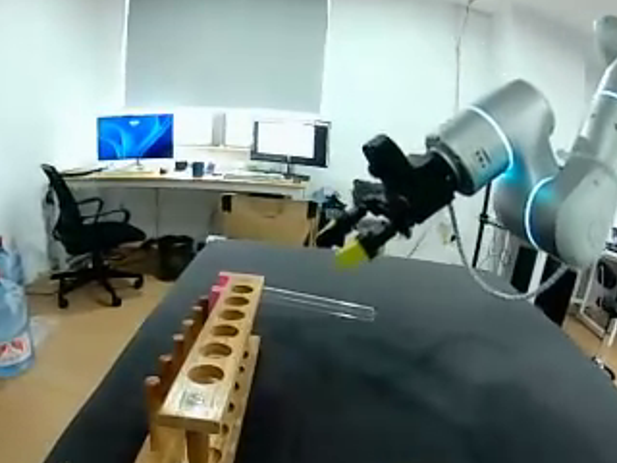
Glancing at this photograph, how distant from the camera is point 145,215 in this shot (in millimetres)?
2963

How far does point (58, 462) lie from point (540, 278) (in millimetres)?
2834

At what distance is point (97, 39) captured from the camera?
2.721 m

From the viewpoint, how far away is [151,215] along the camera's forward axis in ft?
9.732

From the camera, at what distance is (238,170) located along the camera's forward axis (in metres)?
2.740

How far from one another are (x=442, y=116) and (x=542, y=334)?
2.563 metres

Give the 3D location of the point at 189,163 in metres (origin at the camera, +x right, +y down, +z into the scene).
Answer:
(-0.789, -0.493, 2.704)

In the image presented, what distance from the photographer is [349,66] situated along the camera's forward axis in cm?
281.5

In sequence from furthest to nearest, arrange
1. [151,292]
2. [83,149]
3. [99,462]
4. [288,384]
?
1. [83,149]
2. [151,292]
3. [288,384]
4. [99,462]

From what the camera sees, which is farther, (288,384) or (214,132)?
(214,132)

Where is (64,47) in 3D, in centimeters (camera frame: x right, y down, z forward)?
(-162.8, -147.1, 237.7)

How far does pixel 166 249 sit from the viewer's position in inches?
103.03

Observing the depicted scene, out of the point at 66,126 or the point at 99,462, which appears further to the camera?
the point at 66,126

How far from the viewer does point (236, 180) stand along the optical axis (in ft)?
7.892

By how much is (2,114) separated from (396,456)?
8.657 feet

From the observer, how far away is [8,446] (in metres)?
0.948

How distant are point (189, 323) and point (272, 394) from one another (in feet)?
0.358

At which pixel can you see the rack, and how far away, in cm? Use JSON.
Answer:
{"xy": [205, 390], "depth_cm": 21.8}
